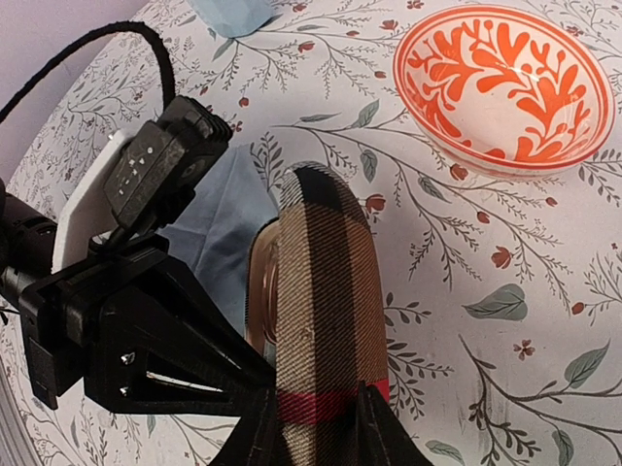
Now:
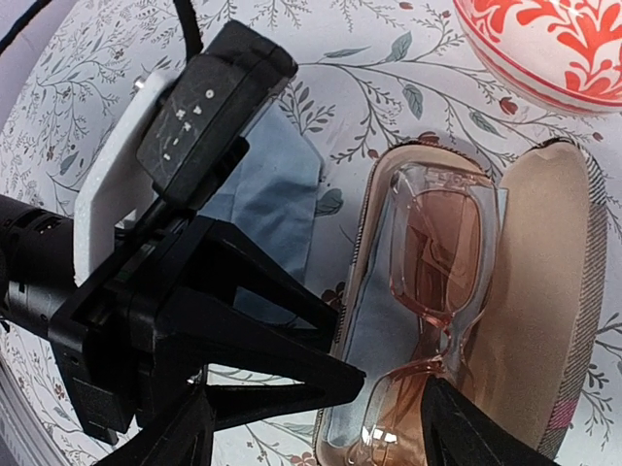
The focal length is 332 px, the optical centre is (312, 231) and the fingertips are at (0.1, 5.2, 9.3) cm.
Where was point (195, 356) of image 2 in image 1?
[128, 336]
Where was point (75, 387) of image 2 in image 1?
[30, 346]
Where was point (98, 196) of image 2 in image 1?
[75, 213]
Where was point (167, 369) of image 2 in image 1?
[107, 341]
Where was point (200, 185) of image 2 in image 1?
[143, 217]
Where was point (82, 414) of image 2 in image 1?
[32, 373]
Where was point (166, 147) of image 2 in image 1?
[121, 184]
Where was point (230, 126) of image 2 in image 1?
[161, 176]
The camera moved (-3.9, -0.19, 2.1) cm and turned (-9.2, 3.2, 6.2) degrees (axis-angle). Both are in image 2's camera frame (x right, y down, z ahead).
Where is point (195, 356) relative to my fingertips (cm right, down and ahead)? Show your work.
Same point in image 1: (128, 336)
Lens distortion: too large to triangulate
Estimated depth ~ 8.8 cm
Right of the camera ~ -3.4 cm
Down from the camera ~ 3.7 cm
Offset = (right, down, depth) - fingertips = (-3.4, 3.7, 8.8) - (0.1, 5.2, 9.3) = (-3.5, -1.5, -0.5) cm
Would closing now pinch that exact spot? maybe
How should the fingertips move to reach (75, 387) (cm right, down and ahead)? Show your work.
Same point in image 1: (30, 346)
Lens distortion: too large to triangulate
Estimated depth ~ 7.4 cm
Right of the camera ~ -7.1 cm
Down from the camera ~ 4.7 cm
Offset = (right, down, depth) - fingertips = (-7.1, 4.7, 7.4) - (0.1, 5.2, 9.3) = (-7.2, -0.5, -1.9) cm
Would closing now pinch that exact spot? no
